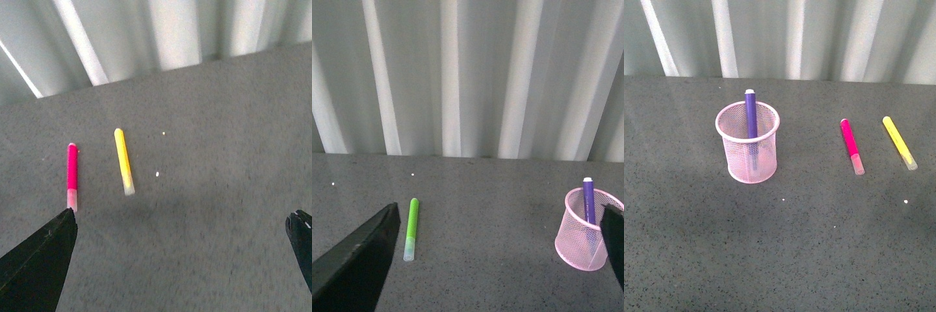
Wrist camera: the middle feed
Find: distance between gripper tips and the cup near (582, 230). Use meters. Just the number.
0.304
